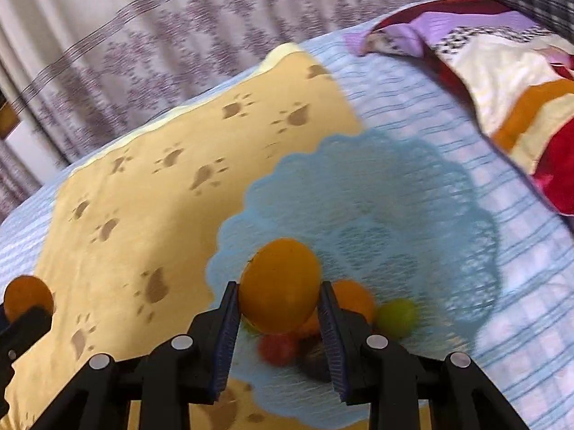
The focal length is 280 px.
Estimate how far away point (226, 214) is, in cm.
31.2
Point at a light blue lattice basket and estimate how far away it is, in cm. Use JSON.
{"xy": [389, 216], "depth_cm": 22.1}
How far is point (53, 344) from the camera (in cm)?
28.7
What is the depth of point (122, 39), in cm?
64.9
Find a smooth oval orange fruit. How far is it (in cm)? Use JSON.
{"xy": [281, 280], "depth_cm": 10.9}
